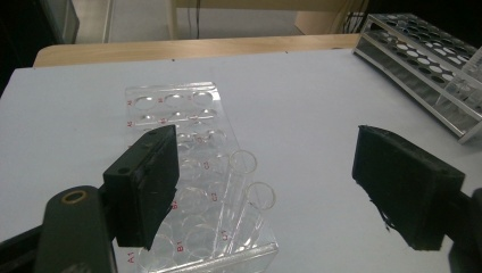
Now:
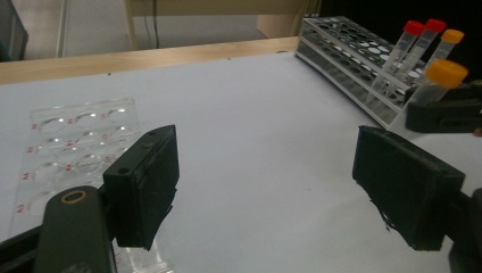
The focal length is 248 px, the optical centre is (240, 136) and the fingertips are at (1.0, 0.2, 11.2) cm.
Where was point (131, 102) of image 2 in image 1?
[212, 87]
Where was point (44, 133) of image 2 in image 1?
[139, 110]
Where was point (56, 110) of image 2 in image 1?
[145, 89]
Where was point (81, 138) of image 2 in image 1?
[171, 117]
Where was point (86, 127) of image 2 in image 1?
[175, 107]
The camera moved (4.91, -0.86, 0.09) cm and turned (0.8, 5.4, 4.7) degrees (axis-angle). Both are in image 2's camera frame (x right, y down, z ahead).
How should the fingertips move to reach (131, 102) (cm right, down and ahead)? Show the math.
In image 1: (212, 87)
Lens distortion: small
With the camera's turn undone = (212, 87) rotated by (-0.8, -5.4, -4.7) degrees = (184, 93)
Shift in x = 184 − 131 = 53 px
Pixels from centre = 184 − 240 = -56 px
Depth = (focal length × move right − pixels from centre × move ahead) / shift = (248 × 4.91 − (-56) × 0.09) / 53 = (1217.68 − (-5.04)) / 53 = 1222.72 / 53 = 23.1 cm
Right of the camera = (x − centre x) × depth / focal length = (131 − 240) × 23.1 / 248 = -10.2 cm
Down from the camera = (y − centre y) × depth / focal length = (102 − 136) × 23.1 / 248 = -3.2 cm
From the fingertips = (right, down, depth) − fingertips = (-10.2, -3.2, 23.1) − (1.0, 0.2, 11.2) = (-11.2, -3.4, 11.9) cm
Between the fingers? no
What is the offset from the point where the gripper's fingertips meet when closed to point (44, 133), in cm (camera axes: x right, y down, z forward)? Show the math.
In image 1: (139, 110)
Lens distortion: small
With the camera's turn undone = (139, 110) rotated by (-0.8, -5.4, -4.7) degrees = (109, 122)
Shift in x = 109 − 44 = 65 px
Pixels from centre = 109 − 240 = -131 px
Depth = (focal length × move right − pixels from centre × move ahead) / shift = (248 × 4.91 − (-131) × 0.09) / 65 = (1217.68 − (-11.79)) / 65 = 1229.47 / 65 = 18.9 cm
Right of the camera ≈ -15.1 cm
Down from the camera ≈ -0.2 cm
From the fingertips = (right, down, depth) − fingertips = (-15.1, -0.2, 18.9) − (1.0, 0.2, 11.2) = (-16.1, -0.4, 7.7) cm
Between the fingers? no
